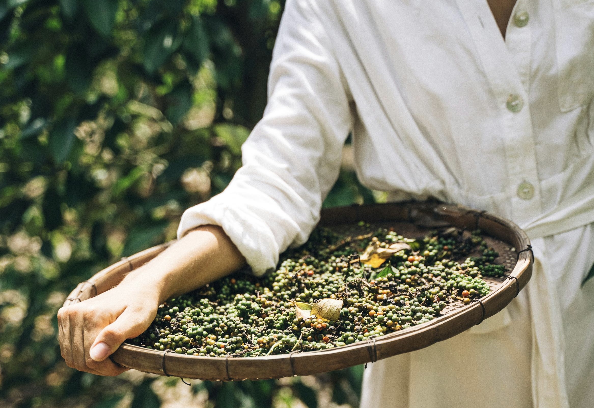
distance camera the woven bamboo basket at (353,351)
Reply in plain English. Roughly 80.5 cm.
